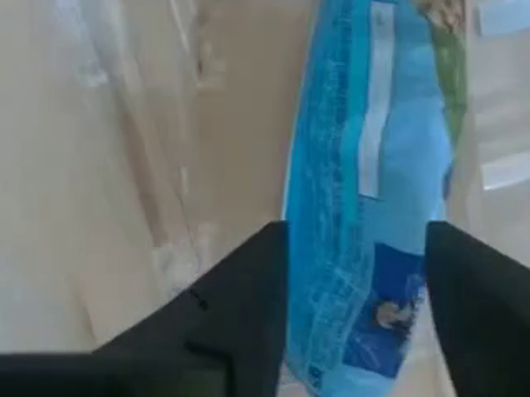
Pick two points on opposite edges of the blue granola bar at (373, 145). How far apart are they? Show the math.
Actual size ≈ 3.7 cm
Opposite edges: (294, 131), (450, 160)
Apparent size = √((450 - 294)² + (160 - 131)²) = 159 px
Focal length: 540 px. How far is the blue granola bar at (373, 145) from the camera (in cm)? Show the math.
Depth = focal length × actual size / apparent size = 540 × 3.7 / 159 = 12.6 cm
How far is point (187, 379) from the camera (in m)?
0.044
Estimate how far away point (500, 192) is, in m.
0.155
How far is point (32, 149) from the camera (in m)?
0.141
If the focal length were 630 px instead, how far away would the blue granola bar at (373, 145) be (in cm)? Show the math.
Depth = focal length × actual size / apparent size = 630 × 3.7 / 159 = 14.7 cm
